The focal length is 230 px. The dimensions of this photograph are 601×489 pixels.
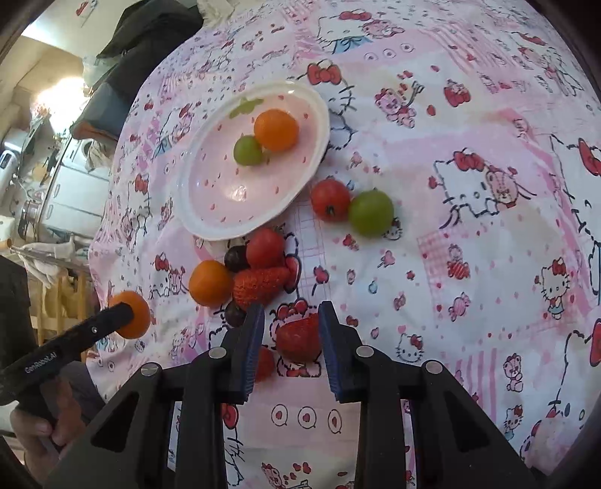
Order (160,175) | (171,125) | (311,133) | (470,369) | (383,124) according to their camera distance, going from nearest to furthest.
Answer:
(470,369) < (383,124) < (311,133) < (160,175) < (171,125)

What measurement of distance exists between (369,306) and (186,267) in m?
0.196

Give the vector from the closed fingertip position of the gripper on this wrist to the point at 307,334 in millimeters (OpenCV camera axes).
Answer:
(9, 20, 18)

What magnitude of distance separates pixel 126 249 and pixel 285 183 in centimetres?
31.4

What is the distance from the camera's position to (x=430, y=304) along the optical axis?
119 mm

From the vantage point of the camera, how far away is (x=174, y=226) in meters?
0.257

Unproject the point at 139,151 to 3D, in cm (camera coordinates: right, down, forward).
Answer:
(-28.8, -18.8, 34.3)

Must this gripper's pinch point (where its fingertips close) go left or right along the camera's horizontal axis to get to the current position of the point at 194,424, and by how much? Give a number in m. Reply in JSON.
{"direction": "left", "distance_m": 0.027}

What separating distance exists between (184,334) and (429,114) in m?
0.309

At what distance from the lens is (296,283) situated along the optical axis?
174 millimetres

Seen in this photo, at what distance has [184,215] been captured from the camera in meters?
0.238

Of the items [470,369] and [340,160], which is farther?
[340,160]

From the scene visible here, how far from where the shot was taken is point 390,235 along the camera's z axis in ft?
0.486

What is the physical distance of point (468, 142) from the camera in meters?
0.120

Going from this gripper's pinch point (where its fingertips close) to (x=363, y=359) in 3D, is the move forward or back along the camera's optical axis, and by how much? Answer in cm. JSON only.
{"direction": "back", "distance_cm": 5.7}

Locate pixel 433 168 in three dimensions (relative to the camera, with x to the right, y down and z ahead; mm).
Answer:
(98, -56, 131)

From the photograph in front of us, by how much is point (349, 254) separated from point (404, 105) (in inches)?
5.60

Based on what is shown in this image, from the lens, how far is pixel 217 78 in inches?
12.39

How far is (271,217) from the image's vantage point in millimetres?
180

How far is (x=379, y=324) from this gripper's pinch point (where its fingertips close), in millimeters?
56

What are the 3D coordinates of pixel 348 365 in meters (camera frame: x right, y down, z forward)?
(0.020, 0.040, 0.073)

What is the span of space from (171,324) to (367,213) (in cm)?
23.5

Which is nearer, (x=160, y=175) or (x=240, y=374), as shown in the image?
(x=240, y=374)

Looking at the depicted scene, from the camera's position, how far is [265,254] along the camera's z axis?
7.03 inches

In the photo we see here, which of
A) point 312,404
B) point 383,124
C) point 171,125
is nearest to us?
point 312,404

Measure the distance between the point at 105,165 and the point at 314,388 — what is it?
1021 millimetres

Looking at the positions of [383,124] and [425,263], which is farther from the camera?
[383,124]
